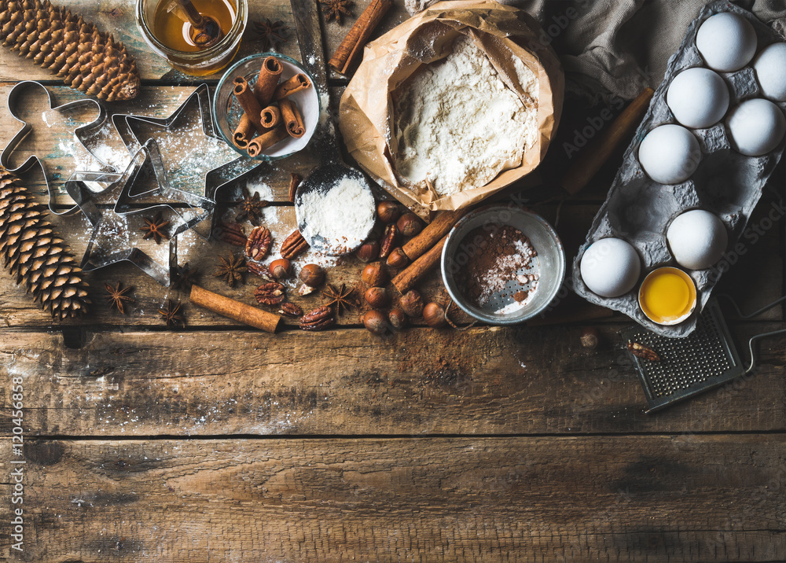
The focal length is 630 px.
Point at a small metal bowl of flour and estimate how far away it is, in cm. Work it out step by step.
Pixel: (503, 265)
Endpoints: (442, 260), (564, 270)
Size in the image = √((564 - 442)² + (270 - 260)²) = 122 px
Physical size ≈ 9.8 cm
Depth = focal length · physical size / size in the image = 630 · 9.8 / 122 = 50.6 cm
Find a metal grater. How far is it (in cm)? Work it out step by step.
Pixel: (687, 359)
Endpoints: (641, 380), (731, 339)
Size in the image = √((731 - 641)² + (380 - 339)²) = 99 px
Physical size ≈ 7.8 cm
Depth = focal length · physical size / size in the image = 630 · 7.8 / 99 = 49.6 cm
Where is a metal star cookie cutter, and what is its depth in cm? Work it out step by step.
Pixel: (209, 131)
Endpoints: (115, 114), (248, 175)
Size in the image = √((248 - 115)² + (175 - 114)²) = 146 px
Physical size ≈ 11.7 cm
Depth = focal length · physical size / size in the image = 630 · 11.7 / 146 = 50.5 cm
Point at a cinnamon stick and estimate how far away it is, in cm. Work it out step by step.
Pixel: (606, 144)
Endpoints: (565, 189), (652, 90)
Size in the image = √((652 - 565)² + (189 - 90)²) = 132 px
Physical size ≈ 10.3 cm
Depth = focal length · physical size / size in the image = 630 · 10.3 / 132 = 49.2 cm
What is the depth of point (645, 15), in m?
0.487
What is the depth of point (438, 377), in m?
0.513
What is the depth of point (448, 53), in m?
0.487
